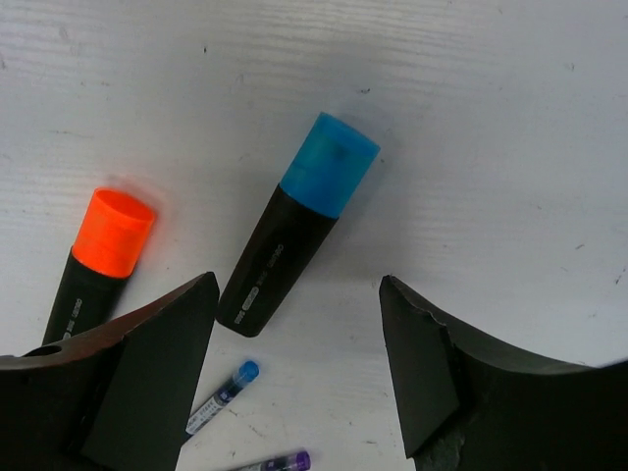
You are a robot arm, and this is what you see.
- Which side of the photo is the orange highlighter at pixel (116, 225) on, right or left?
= left
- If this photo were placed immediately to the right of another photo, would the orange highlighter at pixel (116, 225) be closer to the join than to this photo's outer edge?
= yes
